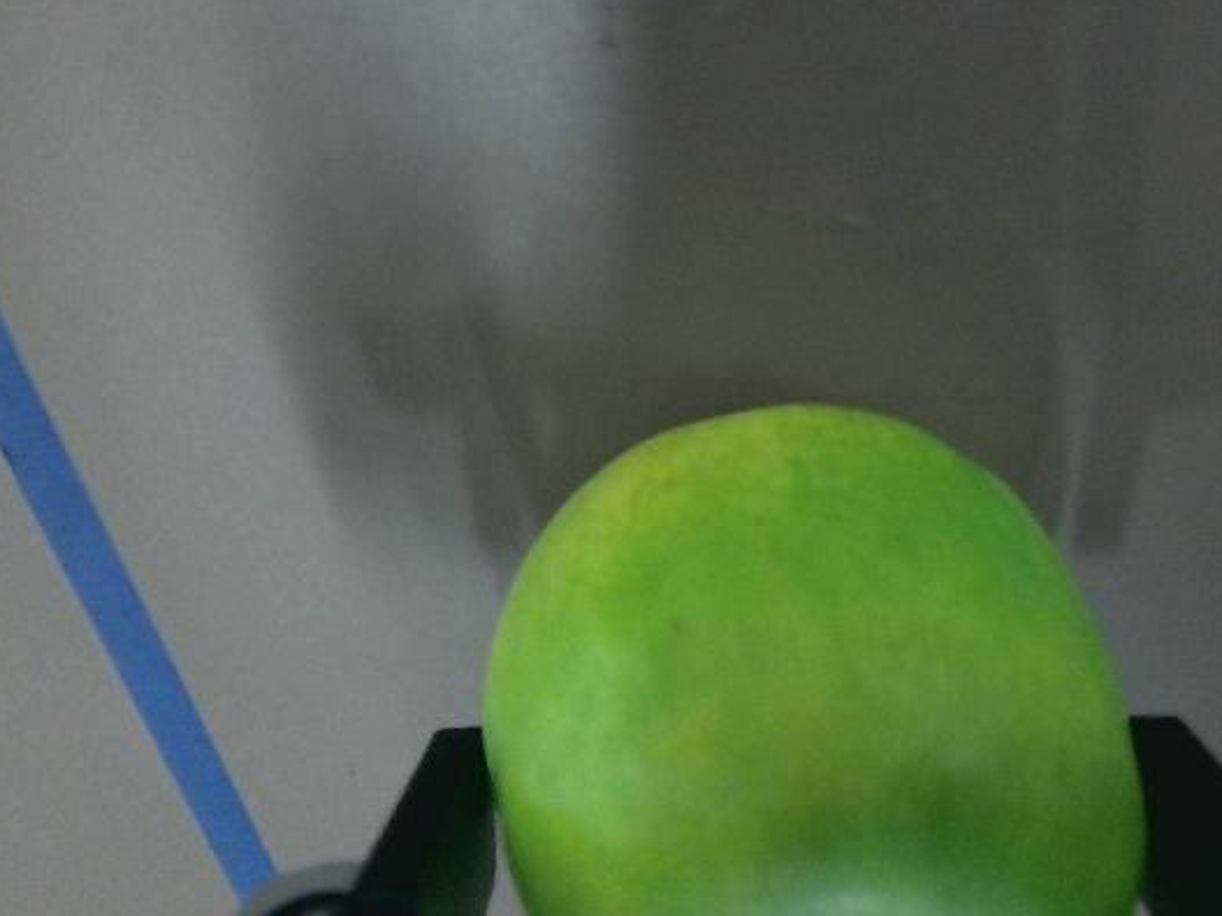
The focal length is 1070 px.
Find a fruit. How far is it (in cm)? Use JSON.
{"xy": [798, 671], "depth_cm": 11.8}
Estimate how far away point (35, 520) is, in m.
0.17
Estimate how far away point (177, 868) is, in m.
0.21
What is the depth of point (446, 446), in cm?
16.5
